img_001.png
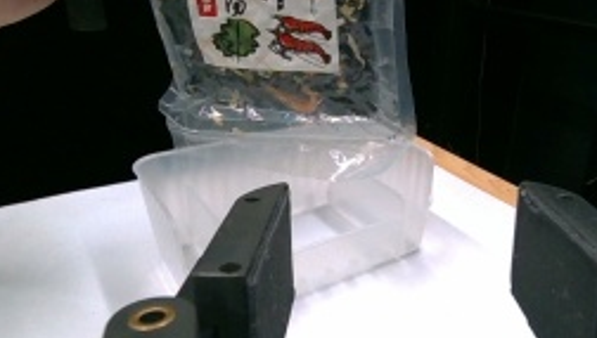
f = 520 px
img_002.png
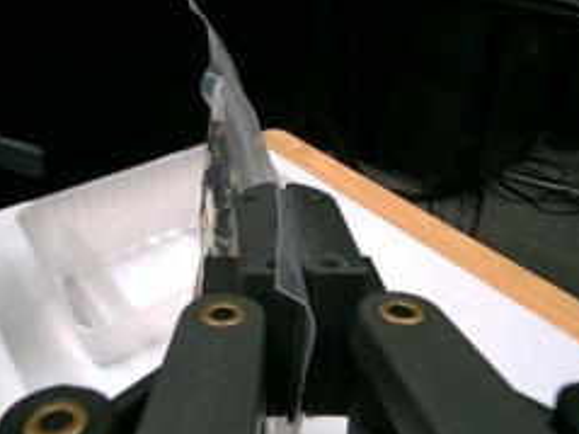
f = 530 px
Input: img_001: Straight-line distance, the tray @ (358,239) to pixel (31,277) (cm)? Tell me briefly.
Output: Best guess: 27.4 centimetres.
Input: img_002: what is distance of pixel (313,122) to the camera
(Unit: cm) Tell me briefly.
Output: 177.4 centimetres from the camera.
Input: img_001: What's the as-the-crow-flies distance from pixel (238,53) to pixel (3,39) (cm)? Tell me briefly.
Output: Roughly 117.7 centimetres in a straight line.
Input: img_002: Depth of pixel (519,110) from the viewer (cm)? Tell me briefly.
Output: Roughly 184.7 centimetres from the viewpoint.
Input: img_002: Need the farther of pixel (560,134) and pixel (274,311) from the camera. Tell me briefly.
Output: Pixel (560,134) is the more distant one.
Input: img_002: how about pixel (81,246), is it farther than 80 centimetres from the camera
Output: No
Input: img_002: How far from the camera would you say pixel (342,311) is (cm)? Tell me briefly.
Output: Maybe 8.0 centimetres.
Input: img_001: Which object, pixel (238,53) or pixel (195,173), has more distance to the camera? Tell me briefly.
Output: Pixel (195,173) is the farther one.
